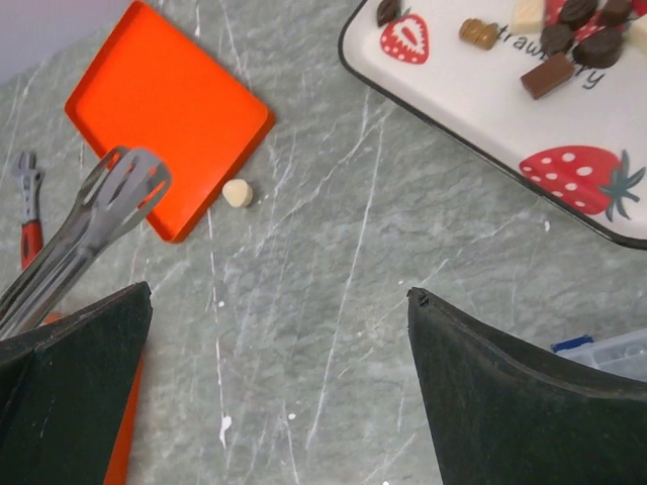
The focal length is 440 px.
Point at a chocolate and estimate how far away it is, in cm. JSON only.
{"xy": [597, 51], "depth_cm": 34.5}
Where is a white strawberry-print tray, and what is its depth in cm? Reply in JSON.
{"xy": [582, 141], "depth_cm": 35.4}
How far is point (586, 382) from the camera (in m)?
0.070
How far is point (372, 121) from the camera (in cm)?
44.4
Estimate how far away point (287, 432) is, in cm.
43.6
